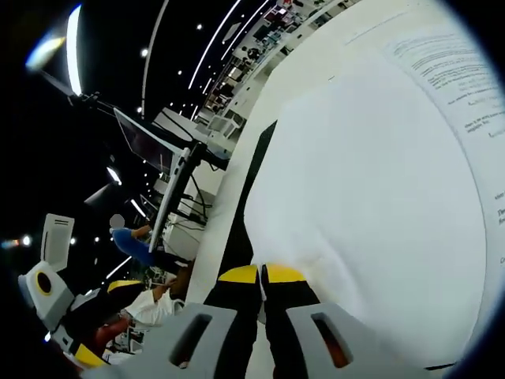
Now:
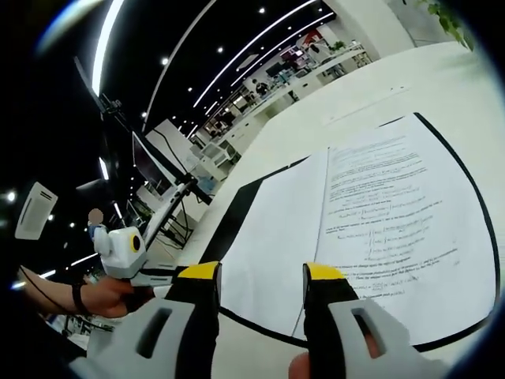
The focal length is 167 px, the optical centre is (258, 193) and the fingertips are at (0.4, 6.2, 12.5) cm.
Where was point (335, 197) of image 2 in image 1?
[440, 82]
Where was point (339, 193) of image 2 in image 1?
[442, 78]
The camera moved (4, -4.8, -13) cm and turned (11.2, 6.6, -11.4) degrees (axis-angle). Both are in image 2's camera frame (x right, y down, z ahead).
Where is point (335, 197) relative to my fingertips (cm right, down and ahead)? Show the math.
Match in image 1: (440, 82)
Lens distortion: too large to triangulate
Depth by eye ≈ 19.9 cm
Right of the camera ≈ 9.9 cm
Down from the camera ≈ 0.5 cm
From the fingertips = (right, down, depth) - fingertips = (9.9, 0.5, 19.9) - (0.4, 6.2, 12.5) = (9.5, -5.7, 7.4) cm
Would closing now pinch that exact spot? no
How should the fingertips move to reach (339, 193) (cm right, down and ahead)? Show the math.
Match in image 1: (442, 78)
Lens distortion: too large to triangulate
Depth by eye ≈ 19.8 cm
Right of the camera ≈ 10.4 cm
Down from the camera ≈ 0.1 cm
From the fingertips = (right, down, depth) - fingertips = (10.4, 0.1, 19.8) - (0.4, 6.2, 12.5) = (10.0, -6.1, 7.3) cm
Would closing now pinch that exact spot? no
